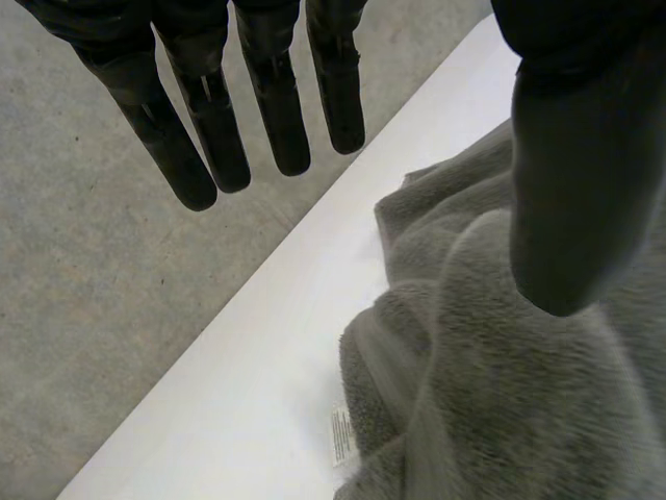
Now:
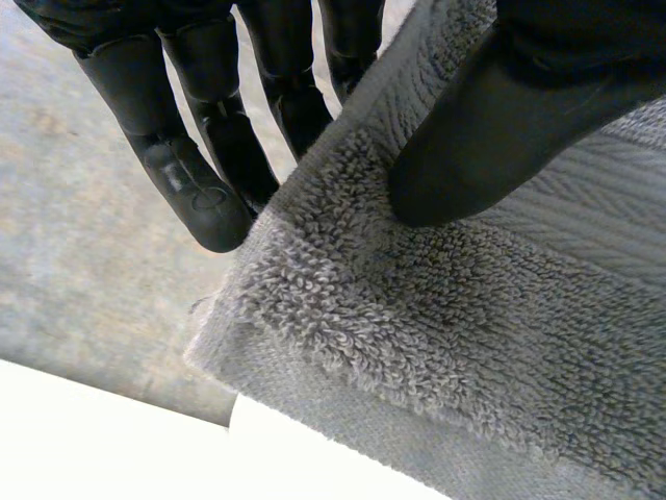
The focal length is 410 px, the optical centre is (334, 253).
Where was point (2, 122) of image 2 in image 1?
out of view
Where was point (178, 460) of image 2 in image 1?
out of view
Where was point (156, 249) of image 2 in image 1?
[21, 304]
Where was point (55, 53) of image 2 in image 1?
out of view
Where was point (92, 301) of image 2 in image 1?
out of view
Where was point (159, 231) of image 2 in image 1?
[32, 286]
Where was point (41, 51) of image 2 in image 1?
out of view
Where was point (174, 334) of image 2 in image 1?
[7, 404]
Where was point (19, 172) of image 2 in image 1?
out of view
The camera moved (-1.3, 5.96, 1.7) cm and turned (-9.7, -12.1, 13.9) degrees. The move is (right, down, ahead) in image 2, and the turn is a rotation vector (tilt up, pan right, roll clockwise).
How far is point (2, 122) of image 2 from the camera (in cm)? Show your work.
In image 1: out of view, so can't triangulate
Depth ≈ 52.6 cm
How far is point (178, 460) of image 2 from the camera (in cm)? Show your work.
In image 1: out of view, so can't triangulate
Depth ≈ 52.7 cm
